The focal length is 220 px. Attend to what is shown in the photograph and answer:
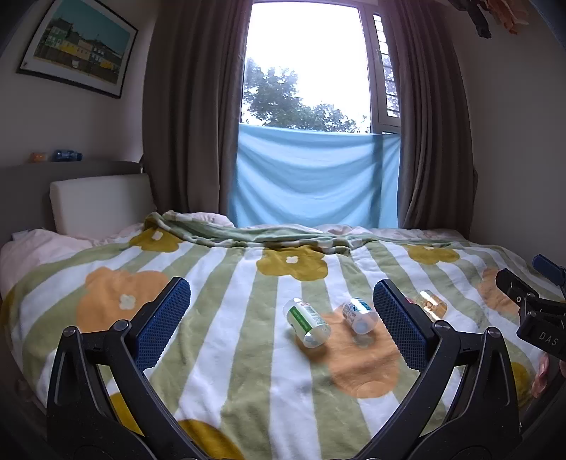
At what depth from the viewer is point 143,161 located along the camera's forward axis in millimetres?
1087

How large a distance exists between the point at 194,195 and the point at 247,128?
20.21 inches

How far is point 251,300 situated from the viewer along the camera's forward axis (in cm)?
53.3

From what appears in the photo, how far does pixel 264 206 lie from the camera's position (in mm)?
1342

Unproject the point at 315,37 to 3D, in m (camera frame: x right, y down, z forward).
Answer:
(0.228, -1.271, 1.135)

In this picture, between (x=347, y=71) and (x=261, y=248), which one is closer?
(x=261, y=248)

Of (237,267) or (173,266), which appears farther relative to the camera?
(237,267)

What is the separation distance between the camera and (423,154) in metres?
1.053

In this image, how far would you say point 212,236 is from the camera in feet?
2.860

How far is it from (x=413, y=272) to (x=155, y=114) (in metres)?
1.492

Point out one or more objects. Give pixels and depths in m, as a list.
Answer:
- blue-labelled cup [359, 315]: 0.404 m
- amber cup [432, 303]: 0.405 m
- green-labelled cup [307, 321]: 0.384 m

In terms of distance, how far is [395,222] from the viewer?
4.344 ft

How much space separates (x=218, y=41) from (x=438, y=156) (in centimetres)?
148.9

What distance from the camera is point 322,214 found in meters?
1.347

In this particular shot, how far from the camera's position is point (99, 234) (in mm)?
666

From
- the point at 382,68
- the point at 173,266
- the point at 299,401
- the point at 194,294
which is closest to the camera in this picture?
the point at 299,401

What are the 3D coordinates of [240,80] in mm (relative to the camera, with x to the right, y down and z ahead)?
(-241, -777, 1044)

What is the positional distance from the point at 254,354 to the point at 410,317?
367 millimetres
